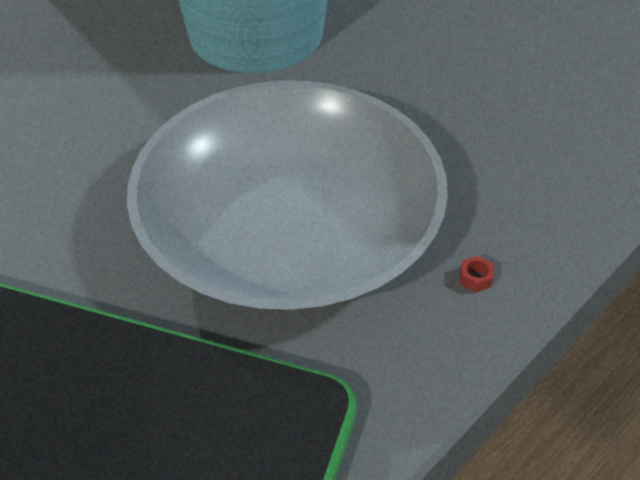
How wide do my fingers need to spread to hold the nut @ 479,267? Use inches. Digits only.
0.4
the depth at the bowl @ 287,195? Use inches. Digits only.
11.6
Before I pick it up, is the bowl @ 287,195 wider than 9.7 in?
no
